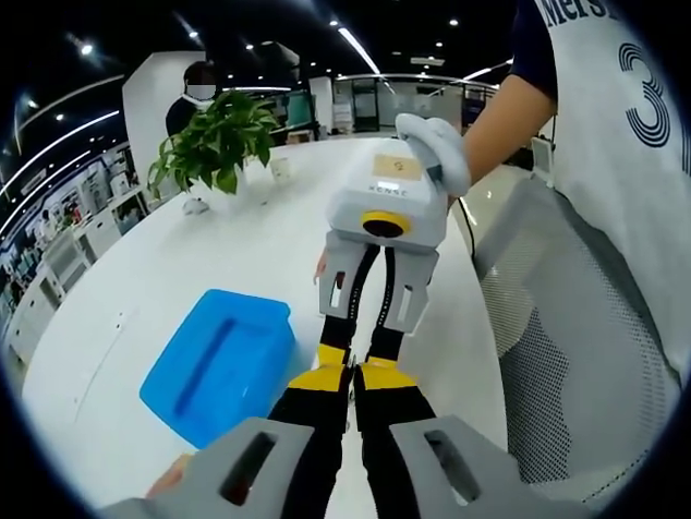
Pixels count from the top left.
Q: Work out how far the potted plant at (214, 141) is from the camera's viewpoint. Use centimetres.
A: The potted plant at (214, 141) sits about 41.3 cm away.
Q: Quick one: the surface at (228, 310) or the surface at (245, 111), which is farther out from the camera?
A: My answer is the surface at (245, 111).
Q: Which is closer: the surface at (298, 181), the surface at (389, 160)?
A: Looks like the surface at (389, 160).
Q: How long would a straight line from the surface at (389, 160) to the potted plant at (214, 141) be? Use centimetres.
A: Estimated: 49.2 cm.
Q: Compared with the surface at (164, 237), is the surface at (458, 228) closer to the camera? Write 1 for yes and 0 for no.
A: 1
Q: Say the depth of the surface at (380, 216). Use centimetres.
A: About 11.4 cm from the camera.
